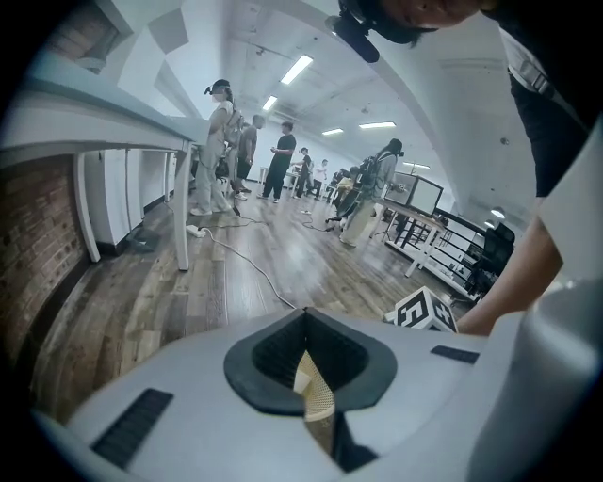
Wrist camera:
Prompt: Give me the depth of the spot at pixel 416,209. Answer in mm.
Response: 1599mm

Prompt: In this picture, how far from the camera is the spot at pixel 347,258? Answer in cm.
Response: 159.3cm

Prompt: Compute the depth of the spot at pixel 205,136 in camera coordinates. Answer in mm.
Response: 1009mm

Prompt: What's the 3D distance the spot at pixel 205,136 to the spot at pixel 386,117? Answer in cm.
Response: 439.4cm

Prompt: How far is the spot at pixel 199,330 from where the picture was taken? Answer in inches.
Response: 18.8in

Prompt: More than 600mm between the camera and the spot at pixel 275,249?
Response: Yes

